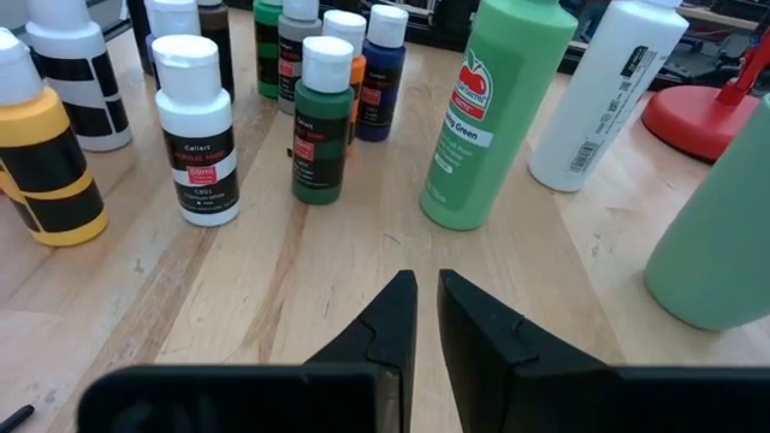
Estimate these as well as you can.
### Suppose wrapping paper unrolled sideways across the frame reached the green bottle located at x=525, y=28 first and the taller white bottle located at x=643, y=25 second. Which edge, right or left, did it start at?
left

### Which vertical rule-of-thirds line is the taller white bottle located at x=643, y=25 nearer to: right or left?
right

